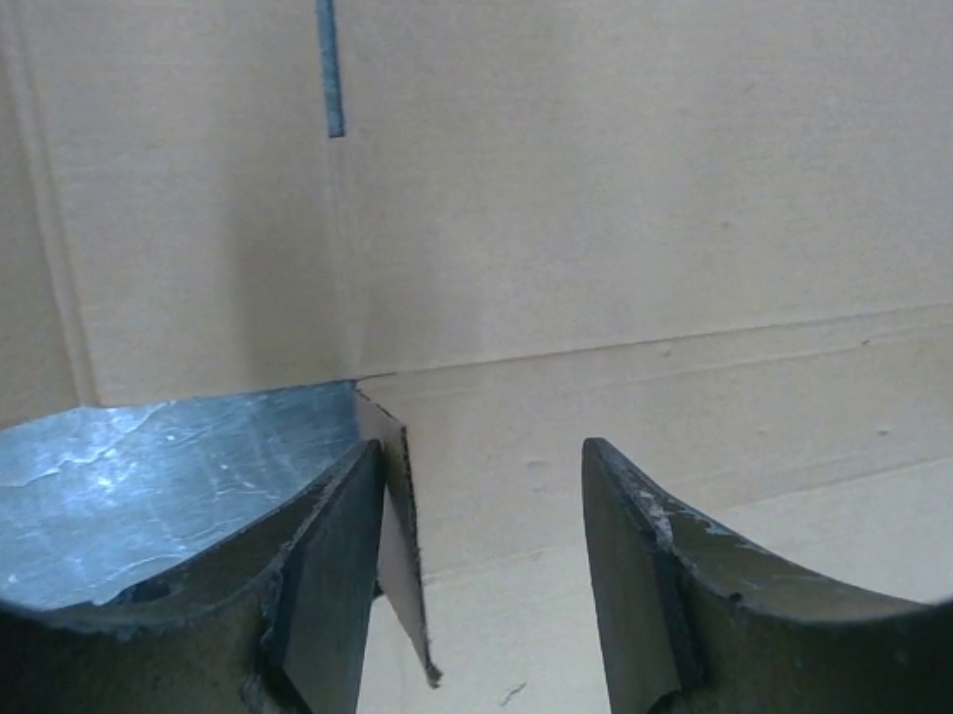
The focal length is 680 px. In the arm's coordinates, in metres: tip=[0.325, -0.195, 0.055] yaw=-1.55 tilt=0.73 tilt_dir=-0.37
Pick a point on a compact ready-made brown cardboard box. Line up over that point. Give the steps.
Compact ready-made brown cardboard box: pixel (684, 207)
Spot straight below the gripper: (427, 407)
Offset right in the picture ≈ 0.076 m
Offset up in the picture ≈ 0.053 m
Picture right, in the arm's axes = (cos(yaw), sin(yaw)) = (cos(-1.55), sin(-1.55)) = (0.021, -1.000)
Picture up, in the arm's axes = (-sin(yaw), cos(yaw)) = (1.000, 0.021)
Move = offset right × picture right + offset up × picture up = 0.076 × (0.021, -1.000) + 0.053 × (1.000, 0.021) = (0.055, -0.075) m
New position = tip + move = (0.325, -0.195) + (0.055, -0.075) = (0.380, -0.270) m
Distance to move = √(0.055² + (-0.075)²) = 0.093 m
Lined up before the move (within 0.02 m)? 0.093 ≥ 0.02, so no
